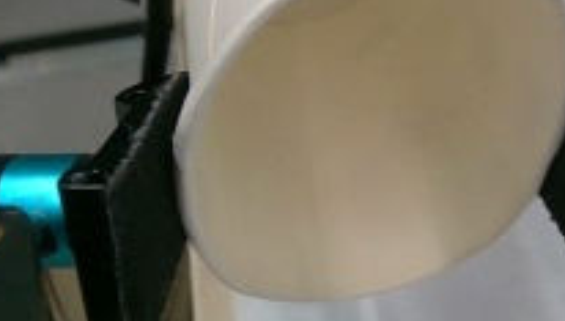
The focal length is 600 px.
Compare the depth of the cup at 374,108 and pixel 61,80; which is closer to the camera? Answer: cup at 374,108
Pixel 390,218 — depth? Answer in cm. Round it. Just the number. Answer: 12
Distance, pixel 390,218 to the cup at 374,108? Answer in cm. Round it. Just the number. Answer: 3
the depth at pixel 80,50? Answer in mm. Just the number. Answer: 1518
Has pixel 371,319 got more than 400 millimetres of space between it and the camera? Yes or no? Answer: no
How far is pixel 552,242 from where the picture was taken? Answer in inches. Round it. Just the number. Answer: 9
